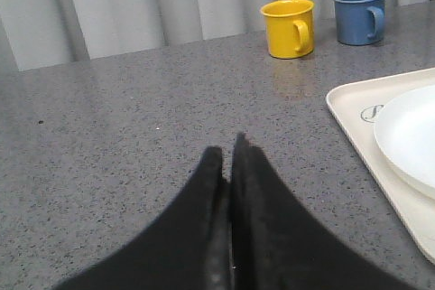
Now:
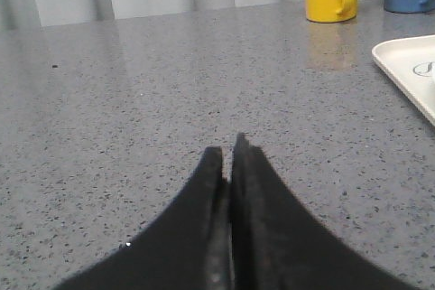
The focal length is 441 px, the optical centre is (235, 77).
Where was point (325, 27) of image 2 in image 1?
[286, 64]
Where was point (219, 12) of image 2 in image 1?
[189, 46]
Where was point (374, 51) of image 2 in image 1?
[327, 98]
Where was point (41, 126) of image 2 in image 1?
[39, 194]
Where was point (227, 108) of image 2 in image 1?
hidden
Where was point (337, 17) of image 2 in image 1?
[297, 54]
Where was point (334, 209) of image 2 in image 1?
hidden
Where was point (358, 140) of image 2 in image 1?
[316, 195]
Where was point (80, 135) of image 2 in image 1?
[77, 201]
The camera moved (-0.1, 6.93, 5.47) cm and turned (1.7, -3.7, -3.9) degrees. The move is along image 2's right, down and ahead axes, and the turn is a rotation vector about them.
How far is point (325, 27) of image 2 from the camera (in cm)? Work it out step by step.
Same point in image 1: (286, 64)
Lens distortion: small
Corrected for the turn = (286, 64) rotated by (-1.7, 3.7, 3.9) degrees = (315, 82)
Parallax in y = 82 - 27 = 55 px
Pixels from centre = 82 - 77 = 5 px
Depth = (focal length × move down - pixels from centre × move ahead) / parallax = (441 × 6.93 - 5 × 5.47) / 55 = (3056.13 - 27.35) / 55 = 3028.78 / 55 = 55.1 cm
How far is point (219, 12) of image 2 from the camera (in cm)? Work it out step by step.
Same point in image 1: (189, 46)
Lens distortion: small
Corrected for the turn = (189, 46) rotated by (-1.7, 3.7, 3.9) degrees = (219, 57)
Parallax in y = 57 - 12 = 45 px
Pixels from centre = 57 - 77 = -20 px
Depth = (focal length × move down - pixels from centre × move ahead) / parallax = (441 × 6.93 - (-20) × 5.47) / 45 = (3056.13 - (-109.4)) / 45 = 3165.53 / 45 = 70.3 cm
